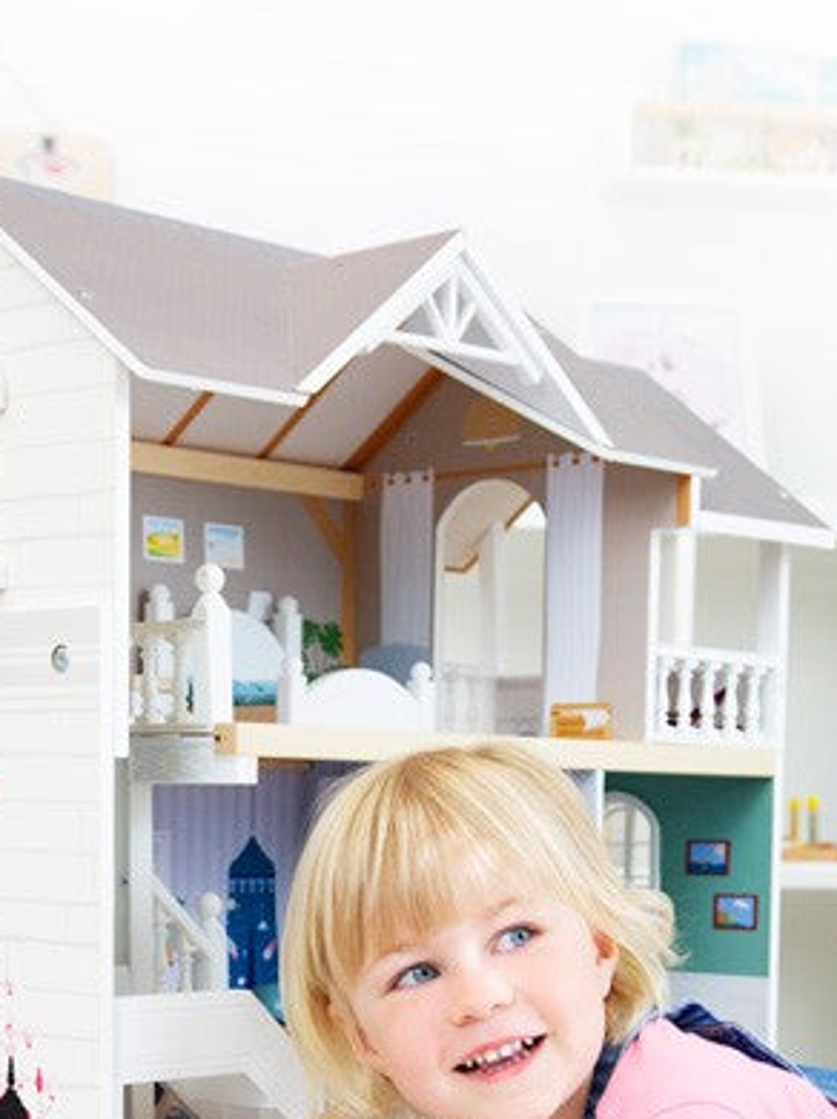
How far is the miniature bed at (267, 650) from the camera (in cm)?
131.2
